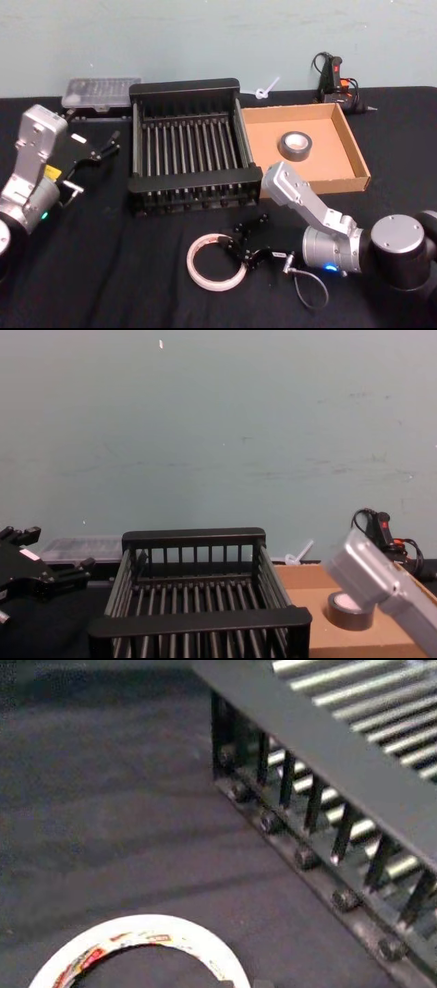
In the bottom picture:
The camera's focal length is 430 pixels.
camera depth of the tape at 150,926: 19.6 cm.
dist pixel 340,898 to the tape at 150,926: 9.1 cm.
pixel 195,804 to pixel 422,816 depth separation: 14.1 cm.
